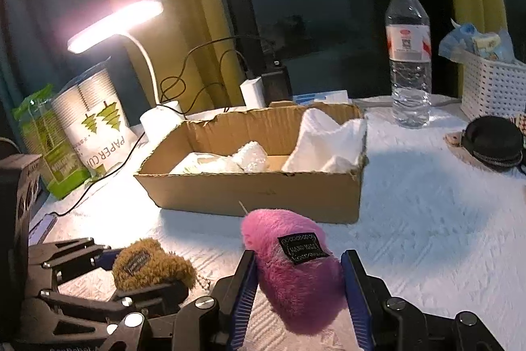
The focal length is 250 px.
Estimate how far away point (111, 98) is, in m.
0.373
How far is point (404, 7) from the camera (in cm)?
23.7
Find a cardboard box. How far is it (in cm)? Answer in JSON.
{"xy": [326, 197], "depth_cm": 20.6}
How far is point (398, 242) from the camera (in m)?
0.202
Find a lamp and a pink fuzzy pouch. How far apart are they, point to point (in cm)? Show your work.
Lamp: pixel (118, 22), depth ≈ 21.5 cm
Pink fuzzy pouch: pixel (299, 273), depth ≈ 10.2 cm
Offset across the image ≈ 37.2 cm
Depth offset = 21.5 - 10.2 = 11.3 cm
Straight-line distance = √(offset across the image² + depth offset²) = √(37.2² + 11.3²) = 38.9 cm
